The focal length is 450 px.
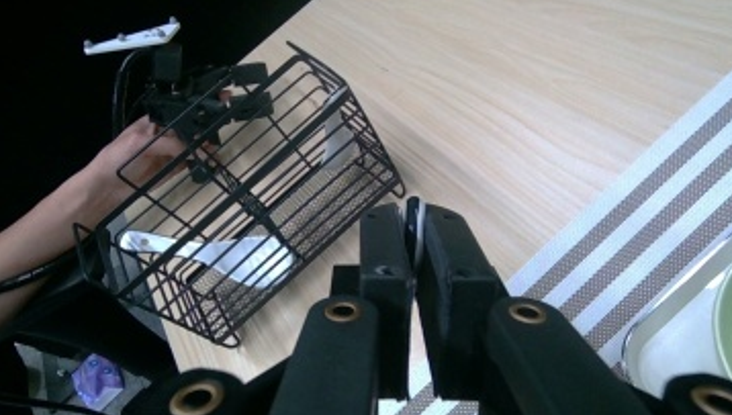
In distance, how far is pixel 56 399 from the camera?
132.2cm

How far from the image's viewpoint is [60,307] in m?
0.482

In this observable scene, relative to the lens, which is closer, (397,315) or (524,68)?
(397,315)

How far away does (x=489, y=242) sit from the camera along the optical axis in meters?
0.337

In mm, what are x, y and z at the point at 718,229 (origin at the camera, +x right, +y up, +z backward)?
(223, -14, -280)

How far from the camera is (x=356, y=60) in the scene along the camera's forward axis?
0.521 meters

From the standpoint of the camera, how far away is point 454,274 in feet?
0.243

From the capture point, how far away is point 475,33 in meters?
0.464

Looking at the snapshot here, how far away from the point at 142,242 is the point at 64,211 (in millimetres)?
166

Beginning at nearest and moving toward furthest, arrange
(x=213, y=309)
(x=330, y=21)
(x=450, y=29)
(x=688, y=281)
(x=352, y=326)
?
(x=352, y=326)
(x=688, y=281)
(x=213, y=309)
(x=450, y=29)
(x=330, y=21)

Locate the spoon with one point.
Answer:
[416, 229]

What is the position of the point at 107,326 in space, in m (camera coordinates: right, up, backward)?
(-0.334, -0.154, -0.570)

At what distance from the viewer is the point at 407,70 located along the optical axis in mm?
477

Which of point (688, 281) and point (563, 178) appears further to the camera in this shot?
point (563, 178)

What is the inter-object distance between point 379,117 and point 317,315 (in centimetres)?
40.3

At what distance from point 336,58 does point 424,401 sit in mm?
403

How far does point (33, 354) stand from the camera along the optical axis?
1406mm

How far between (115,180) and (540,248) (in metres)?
0.408
